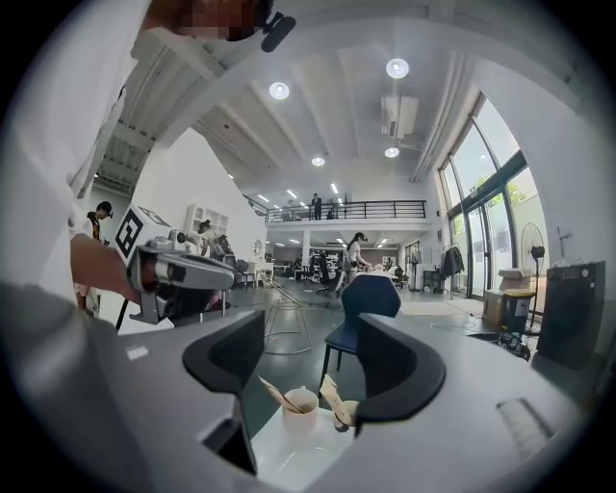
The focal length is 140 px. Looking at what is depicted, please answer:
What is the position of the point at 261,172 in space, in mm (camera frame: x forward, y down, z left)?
(7240, -3816, 2831)

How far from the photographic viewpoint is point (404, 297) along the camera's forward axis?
364.7 cm

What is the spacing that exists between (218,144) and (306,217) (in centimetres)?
533.0

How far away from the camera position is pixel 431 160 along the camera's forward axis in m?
4.013

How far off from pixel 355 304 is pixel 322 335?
0.868 meters

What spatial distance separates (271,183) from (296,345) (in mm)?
7441

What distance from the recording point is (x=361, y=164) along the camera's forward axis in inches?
233.80

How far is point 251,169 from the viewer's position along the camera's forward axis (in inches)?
281.61

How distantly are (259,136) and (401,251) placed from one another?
8.430 metres

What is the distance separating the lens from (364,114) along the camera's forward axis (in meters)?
3.756

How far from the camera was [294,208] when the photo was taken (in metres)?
7.167

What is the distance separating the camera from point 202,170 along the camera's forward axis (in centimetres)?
270.6

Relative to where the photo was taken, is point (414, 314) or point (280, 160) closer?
point (414, 314)

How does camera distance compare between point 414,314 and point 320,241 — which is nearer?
point 414,314

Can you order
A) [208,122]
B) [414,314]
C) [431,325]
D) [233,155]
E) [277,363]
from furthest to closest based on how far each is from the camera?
[233,155], [208,122], [414,314], [431,325], [277,363]

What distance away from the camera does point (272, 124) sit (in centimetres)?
454.2

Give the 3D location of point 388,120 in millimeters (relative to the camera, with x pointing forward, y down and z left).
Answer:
(3190, -3545, -2195)

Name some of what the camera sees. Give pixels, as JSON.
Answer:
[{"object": "tan toothbrush", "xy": [274, 393]}, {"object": "beige brush", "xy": [333, 397]}]
